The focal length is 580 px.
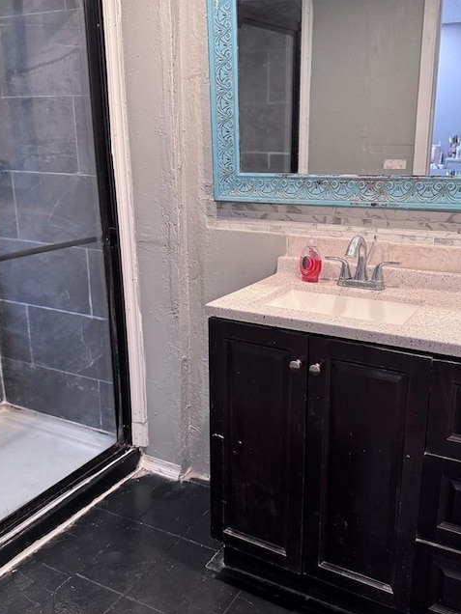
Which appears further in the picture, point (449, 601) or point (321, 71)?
point (321, 71)

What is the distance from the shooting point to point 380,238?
1787 mm

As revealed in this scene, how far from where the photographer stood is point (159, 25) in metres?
1.95

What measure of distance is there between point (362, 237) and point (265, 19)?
29.3 inches

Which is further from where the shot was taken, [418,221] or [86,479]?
[86,479]

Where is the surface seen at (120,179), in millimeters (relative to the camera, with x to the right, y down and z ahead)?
(-401, -467, 2150)

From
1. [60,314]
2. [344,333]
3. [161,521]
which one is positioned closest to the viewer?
[344,333]

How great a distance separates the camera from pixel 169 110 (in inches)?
78.8

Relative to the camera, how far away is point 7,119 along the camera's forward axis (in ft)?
7.86

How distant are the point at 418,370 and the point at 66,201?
1600mm

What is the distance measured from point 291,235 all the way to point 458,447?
89 centimetres

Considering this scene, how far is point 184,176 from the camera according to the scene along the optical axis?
2.08 metres

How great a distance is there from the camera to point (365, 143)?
1.74m

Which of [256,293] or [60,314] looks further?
[60,314]

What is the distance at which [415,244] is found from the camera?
173cm

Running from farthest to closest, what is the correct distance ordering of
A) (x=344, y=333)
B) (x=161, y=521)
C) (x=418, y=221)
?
(x=161, y=521), (x=418, y=221), (x=344, y=333)

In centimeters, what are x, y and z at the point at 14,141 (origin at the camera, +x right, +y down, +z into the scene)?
(-87, -67, 241)

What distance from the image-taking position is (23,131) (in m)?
2.39

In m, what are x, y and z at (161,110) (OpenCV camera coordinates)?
(-0.23, -0.67, 2.02)

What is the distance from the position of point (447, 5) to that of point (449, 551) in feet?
4.68

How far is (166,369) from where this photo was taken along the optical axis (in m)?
2.26

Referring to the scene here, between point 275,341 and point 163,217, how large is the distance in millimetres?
804

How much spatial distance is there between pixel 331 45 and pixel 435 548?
1.44m
